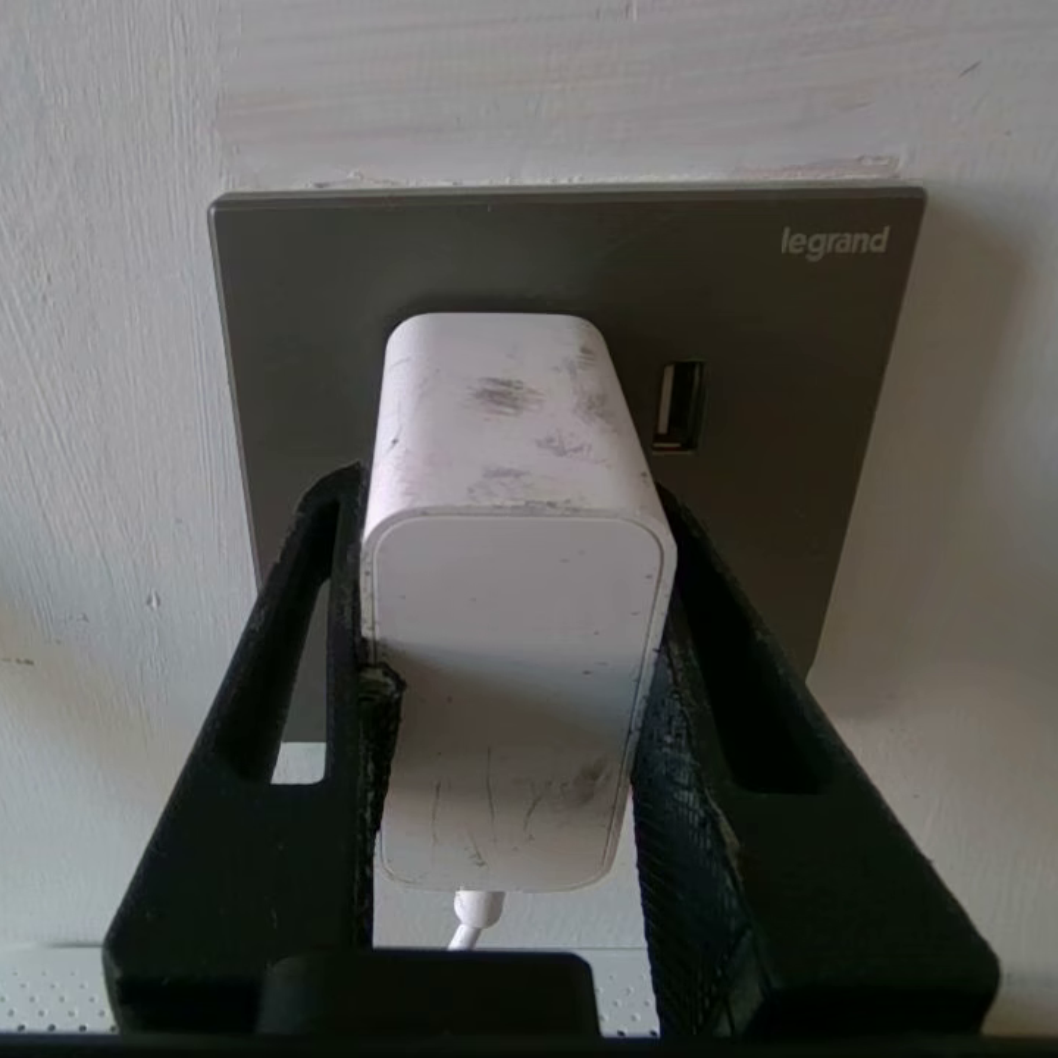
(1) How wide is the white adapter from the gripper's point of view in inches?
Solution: 1.1
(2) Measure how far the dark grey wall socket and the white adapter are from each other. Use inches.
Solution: 2.1
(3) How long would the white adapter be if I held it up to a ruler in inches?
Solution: 2.6
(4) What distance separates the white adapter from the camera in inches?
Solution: 3.4
